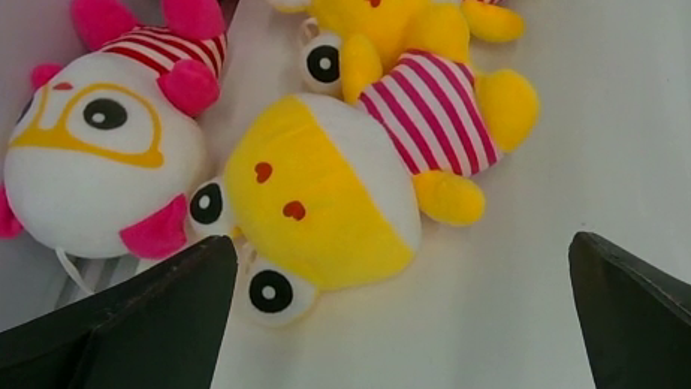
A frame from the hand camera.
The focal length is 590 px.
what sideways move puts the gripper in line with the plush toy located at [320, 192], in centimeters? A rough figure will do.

Estimate: 4cm to the left.

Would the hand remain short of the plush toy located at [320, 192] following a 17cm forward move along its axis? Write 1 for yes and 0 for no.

0

